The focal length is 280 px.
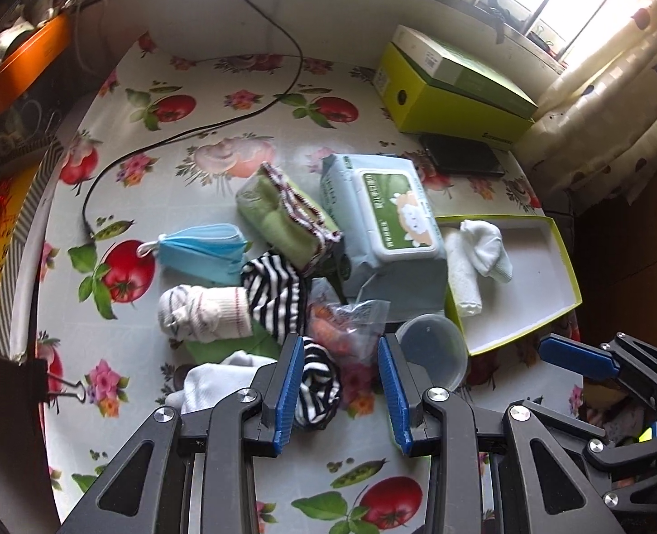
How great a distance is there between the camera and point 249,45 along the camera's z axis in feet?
1.187

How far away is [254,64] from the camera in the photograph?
0.385 metres

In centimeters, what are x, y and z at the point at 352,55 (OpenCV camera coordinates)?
(3.9, -39.3, 40.7)

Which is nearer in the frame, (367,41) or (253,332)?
(253,332)

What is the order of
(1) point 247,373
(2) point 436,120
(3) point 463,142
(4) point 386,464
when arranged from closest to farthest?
(1) point 247,373 < (4) point 386,464 < (2) point 436,120 < (3) point 463,142

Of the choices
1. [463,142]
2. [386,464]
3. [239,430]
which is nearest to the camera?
[239,430]

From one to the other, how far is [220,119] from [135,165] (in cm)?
13.1

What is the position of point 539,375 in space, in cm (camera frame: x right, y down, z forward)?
(29.0, 14.9, 28.2)

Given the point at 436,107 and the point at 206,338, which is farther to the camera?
the point at 436,107

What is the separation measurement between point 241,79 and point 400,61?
254mm

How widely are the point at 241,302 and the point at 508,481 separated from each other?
200 mm

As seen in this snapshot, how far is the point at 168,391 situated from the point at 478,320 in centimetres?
33.3

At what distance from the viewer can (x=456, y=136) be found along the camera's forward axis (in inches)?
15.84

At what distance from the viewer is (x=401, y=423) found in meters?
0.071

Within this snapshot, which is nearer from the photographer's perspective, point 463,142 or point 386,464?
point 386,464

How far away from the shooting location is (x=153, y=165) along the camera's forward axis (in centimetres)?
27.7

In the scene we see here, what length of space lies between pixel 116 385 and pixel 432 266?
0.319m

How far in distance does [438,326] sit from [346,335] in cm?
7.6

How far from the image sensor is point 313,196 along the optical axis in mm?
304

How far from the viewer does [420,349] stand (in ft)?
0.668

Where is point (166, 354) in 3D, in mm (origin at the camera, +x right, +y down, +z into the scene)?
(-148, 79, 214)

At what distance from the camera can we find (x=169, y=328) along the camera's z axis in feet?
0.627

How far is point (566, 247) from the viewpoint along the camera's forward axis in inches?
25.45
